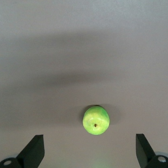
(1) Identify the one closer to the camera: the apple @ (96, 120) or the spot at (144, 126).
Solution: The apple @ (96, 120)
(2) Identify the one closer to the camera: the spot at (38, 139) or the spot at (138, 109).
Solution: The spot at (38, 139)
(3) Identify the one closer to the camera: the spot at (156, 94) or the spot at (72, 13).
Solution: The spot at (72, 13)
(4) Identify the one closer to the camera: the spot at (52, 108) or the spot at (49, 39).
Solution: The spot at (49, 39)
